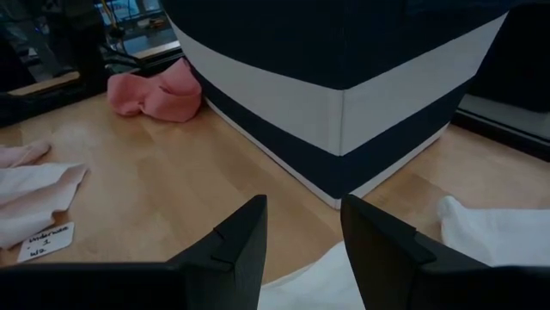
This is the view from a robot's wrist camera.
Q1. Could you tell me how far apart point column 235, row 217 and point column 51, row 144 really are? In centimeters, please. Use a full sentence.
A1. distance from point column 235, row 217 to point column 51, row 144 is roughly 51.3 centimeters

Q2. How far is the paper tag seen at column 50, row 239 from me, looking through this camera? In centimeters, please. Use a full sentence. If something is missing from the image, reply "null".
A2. The camera sees the paper tag seen at column 50, row 239 at a depth of 30.0 centimeters.

